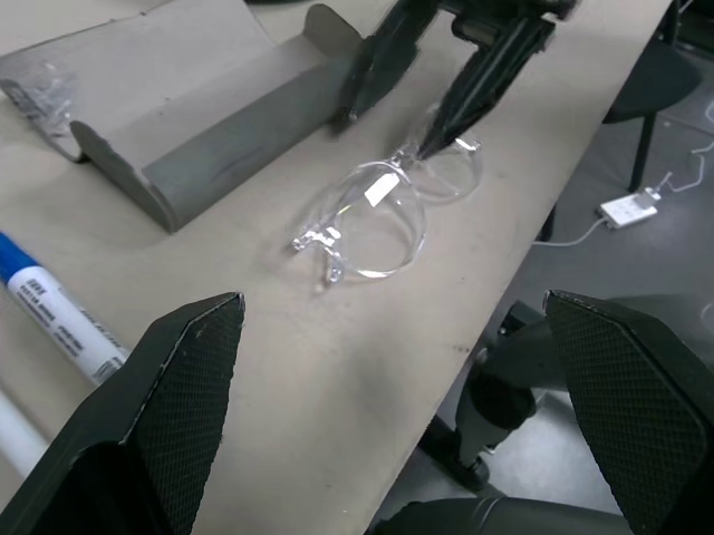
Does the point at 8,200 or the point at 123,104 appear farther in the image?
the point at 123,104

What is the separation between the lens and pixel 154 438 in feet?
0.20

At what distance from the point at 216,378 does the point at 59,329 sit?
0.09 m

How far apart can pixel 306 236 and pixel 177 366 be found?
0.13m

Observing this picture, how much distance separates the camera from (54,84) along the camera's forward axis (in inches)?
8.21

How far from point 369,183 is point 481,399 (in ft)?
1.60

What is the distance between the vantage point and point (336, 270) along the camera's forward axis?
185 mm

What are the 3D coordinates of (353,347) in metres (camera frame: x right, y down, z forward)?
(-0.002, 0.029, 0.166)

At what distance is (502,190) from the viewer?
0.23 metres

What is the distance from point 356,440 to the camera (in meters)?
0.15

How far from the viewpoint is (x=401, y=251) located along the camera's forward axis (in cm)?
19.6

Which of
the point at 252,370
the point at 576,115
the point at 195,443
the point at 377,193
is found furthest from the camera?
the point at 576,115

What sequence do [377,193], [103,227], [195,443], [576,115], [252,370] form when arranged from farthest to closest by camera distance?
[576,115] > [377,193] > [103,227] > [252,370] > [195,443]

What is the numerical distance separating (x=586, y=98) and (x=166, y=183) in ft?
0.90

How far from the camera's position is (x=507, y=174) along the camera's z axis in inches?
9.31

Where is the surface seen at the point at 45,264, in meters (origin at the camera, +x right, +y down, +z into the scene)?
(-0.123, -0.002, 0.170)

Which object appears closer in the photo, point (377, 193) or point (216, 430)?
point (216, 430)

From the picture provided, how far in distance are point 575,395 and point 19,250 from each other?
0.623ft

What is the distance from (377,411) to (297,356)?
3.5 cm

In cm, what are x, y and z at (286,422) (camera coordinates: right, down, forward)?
(-2.4, 5.1, 14.7)

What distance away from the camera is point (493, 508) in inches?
13.97

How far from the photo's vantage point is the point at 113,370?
13.4 centimetres

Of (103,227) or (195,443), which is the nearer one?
(195,443)
